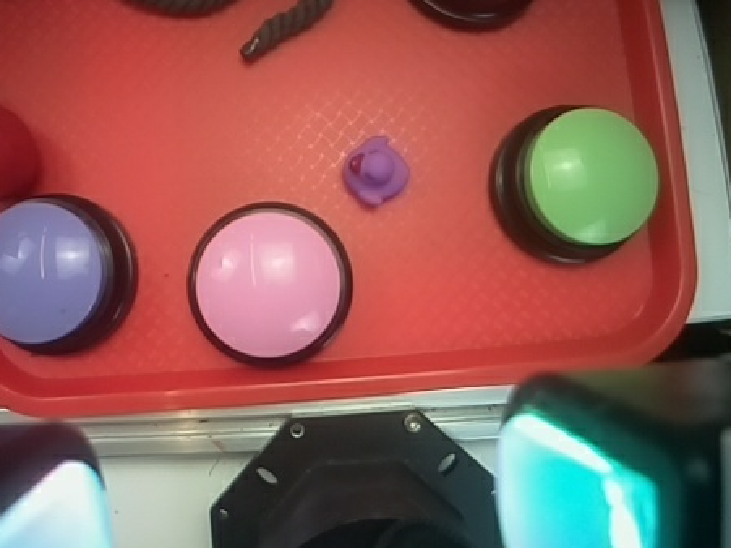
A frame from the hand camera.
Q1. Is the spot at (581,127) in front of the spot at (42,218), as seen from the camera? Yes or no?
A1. no

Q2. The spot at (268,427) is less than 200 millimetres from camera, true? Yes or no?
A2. no

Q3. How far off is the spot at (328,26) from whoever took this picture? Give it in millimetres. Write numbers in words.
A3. three hundred three millimetres

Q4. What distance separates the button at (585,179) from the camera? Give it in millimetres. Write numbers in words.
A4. two hundred eighty millimetres

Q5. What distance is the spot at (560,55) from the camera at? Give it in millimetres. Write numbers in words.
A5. three hundred twenty-one millimetres

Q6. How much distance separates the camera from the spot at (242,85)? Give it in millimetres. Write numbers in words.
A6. two hundred ninety-five millimetres

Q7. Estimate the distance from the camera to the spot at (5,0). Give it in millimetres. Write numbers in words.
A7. two hundred seventy-nine millimetres

